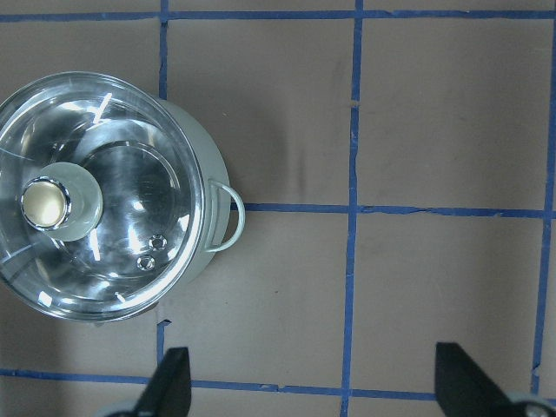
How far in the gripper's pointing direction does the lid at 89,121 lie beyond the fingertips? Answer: 29.6 cm
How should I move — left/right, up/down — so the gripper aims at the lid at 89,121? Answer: 22.1 cm left and 12.1 cm up
